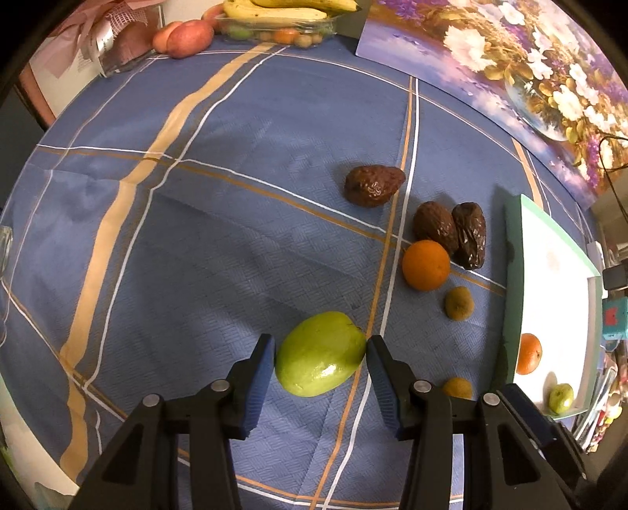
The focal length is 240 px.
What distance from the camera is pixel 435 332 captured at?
16.4cm

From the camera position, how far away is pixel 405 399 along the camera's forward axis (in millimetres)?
70

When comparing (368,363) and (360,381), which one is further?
(360,381)

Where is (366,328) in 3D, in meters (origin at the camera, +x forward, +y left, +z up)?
(0.157, -0.033, -0.036)

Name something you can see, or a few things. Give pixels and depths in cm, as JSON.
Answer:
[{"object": "large green mango-shaped fruit", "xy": [320, 355], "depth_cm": 10.8}, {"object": "blue plaid-clothed bench", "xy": [220, 243], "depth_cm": 15.6}]

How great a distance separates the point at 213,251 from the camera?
0.154 meters

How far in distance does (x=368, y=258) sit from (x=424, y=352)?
0.267 feet

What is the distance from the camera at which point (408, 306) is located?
16.5 cm

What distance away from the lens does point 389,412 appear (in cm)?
7.4

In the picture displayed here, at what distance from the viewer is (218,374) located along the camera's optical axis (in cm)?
13.7

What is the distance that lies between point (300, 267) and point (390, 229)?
0.076m

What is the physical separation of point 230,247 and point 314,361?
0.096 m

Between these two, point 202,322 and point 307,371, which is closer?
point 307,371

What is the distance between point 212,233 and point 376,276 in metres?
0.120

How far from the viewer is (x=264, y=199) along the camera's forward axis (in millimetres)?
168

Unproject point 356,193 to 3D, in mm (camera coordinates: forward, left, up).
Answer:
(160, -27, 58)

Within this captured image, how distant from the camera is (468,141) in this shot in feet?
0.724

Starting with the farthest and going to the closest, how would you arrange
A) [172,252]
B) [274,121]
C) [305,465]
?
[274,121] > [172,252] > [305,465]
